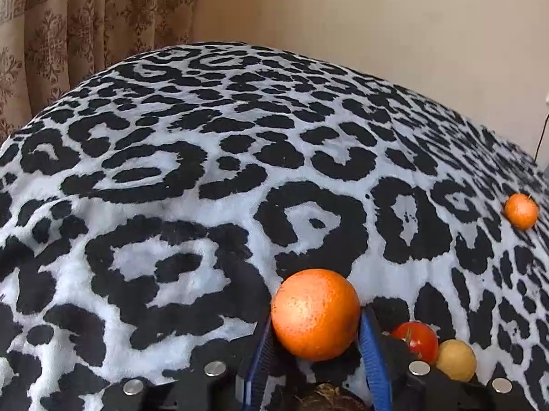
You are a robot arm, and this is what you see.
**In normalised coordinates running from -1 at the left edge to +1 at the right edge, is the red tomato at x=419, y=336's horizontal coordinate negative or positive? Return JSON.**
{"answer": "positive"}

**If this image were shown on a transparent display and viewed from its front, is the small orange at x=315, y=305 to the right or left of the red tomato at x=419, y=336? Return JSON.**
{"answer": "left"}

